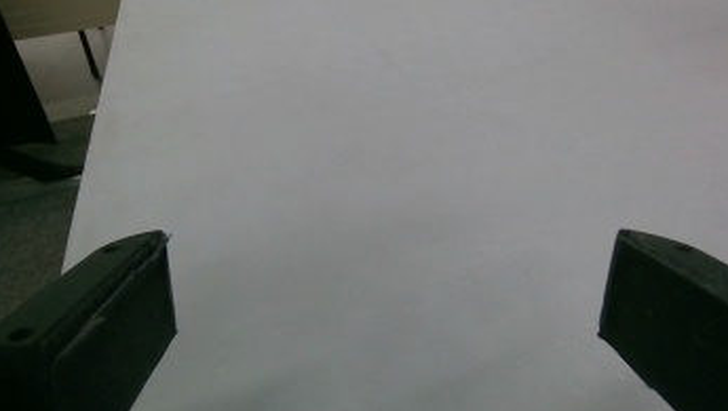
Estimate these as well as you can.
Is pixel (399,272) nearer the camera than pixel (186,178), or is it the reverse?
(A) pixel (399,272)
(B) pixel (186,178)
Answer: (A)
Need depth of pixel (420,74) from the camera.
(A) 348 mm
(B) 244 mm
Answer: (B)
Assess if pixel (197,100) is at a larger distance from the camera than pixel (612,399).
(A) No
(B) Yes
Answer: (B)
Checking: how far is pixel (612,399) from pixel (186,178)?
(A) 269 mm
(B) 165 mm
Answer: (B)
distance from camera to pixel (161,83)?
(A) 377 mm
(B) 147 mm
(C) 235 mm
Answer: (C)
